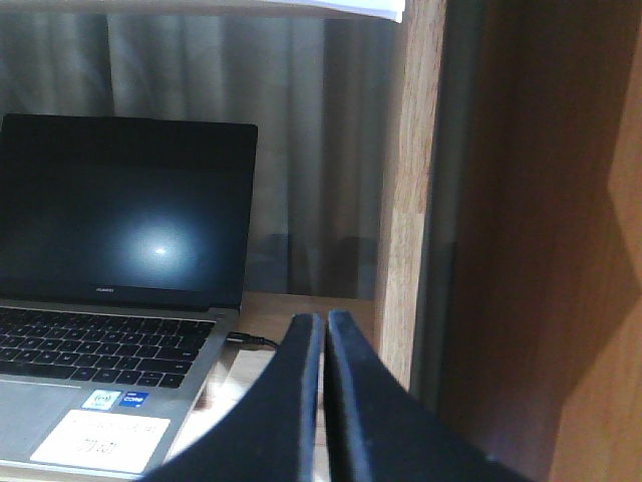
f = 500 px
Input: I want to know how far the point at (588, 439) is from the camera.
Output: 36.6 centimetres
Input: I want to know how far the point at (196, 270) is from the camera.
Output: 55.2 centimetres
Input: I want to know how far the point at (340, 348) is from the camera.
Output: 9.7 centimetres
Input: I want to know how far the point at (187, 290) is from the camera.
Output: 54.7 centimetres
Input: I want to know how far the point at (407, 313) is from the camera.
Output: 28.2 centimetres
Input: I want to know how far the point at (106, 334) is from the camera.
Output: 48.5 centimetres
